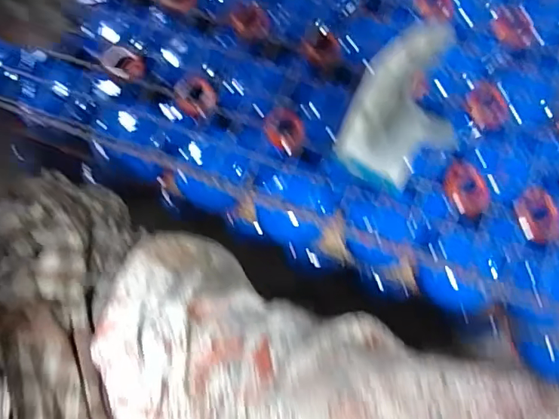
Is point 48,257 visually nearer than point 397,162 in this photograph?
Yes

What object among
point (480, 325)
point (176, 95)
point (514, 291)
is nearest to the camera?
point (514, 291)

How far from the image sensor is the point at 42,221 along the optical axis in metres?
0.343

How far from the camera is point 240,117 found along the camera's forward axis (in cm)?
53.4

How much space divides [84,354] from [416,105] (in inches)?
15.76

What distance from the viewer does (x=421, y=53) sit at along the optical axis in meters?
0.503

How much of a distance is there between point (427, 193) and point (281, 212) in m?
0.156

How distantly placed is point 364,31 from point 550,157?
0.256 metres

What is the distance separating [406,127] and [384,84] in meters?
0.052

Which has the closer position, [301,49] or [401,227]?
[401,227]

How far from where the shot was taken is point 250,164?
51.6 cm

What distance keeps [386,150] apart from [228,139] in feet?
0.559

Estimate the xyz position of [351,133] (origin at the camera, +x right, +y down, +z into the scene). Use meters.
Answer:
(0.074, -0.077, 0.488)

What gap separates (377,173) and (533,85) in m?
0.225

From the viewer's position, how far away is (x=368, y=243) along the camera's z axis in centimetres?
49.6

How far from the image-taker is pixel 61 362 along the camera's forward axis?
304mm

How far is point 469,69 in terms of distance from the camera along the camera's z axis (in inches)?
21.70

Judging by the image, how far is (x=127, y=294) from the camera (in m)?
0.327

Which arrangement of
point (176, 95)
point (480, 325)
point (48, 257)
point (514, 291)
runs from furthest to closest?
point (480, 325), point (176, 95), point (514, 291), point (48, 257)

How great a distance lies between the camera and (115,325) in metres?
0.313

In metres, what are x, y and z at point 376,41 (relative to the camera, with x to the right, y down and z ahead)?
(0.118, -0.203, 0.577)

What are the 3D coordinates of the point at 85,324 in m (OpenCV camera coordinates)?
(-0.130, 0.077, 0.326)

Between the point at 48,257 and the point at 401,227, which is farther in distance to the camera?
the point at 401,227
